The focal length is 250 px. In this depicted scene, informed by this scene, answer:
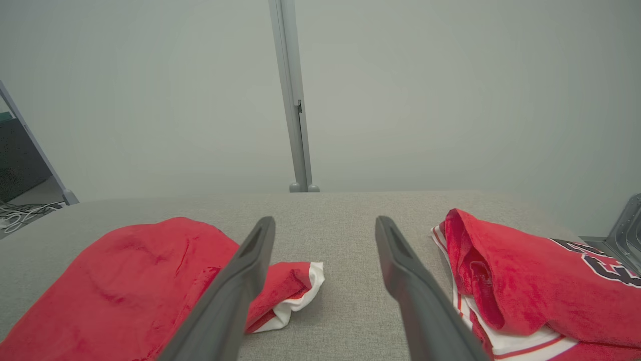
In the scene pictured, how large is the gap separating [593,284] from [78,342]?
0.507 metres

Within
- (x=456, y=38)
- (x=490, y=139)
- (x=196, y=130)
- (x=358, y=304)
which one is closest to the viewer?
(x=358, y=304)

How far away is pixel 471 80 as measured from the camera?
1.991 feet

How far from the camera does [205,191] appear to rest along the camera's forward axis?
909mm

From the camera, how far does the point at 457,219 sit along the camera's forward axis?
0.298 meters

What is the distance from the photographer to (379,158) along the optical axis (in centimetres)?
74.8

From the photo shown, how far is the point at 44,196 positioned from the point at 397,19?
7.737 ft

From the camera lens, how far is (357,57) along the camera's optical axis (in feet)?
2.033

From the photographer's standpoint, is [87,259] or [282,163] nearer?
[87,259]

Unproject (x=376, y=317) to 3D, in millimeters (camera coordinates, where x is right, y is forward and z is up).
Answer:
(59, 249, -119)

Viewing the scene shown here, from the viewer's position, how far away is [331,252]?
0.334 m

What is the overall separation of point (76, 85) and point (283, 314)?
101.7cm

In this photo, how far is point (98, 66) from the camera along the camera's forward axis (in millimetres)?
721

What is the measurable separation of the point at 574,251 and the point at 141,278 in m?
0.504

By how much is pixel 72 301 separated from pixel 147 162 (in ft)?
2.416

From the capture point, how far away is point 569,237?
347mm

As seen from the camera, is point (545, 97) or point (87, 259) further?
point (545, 97)

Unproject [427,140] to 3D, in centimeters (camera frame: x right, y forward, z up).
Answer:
(30.9, 69.9, 16.9)

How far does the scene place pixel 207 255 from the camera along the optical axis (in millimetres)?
292

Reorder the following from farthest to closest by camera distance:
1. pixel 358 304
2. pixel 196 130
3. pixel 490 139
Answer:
1. pixel 196 130
2. pixel 490 139
3. pixel 358 304

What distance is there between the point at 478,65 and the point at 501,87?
0.082 m

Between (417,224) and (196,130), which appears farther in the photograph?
(196,130)

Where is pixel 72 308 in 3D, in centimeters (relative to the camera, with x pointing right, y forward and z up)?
(-27.0, 26.1, -11.9)
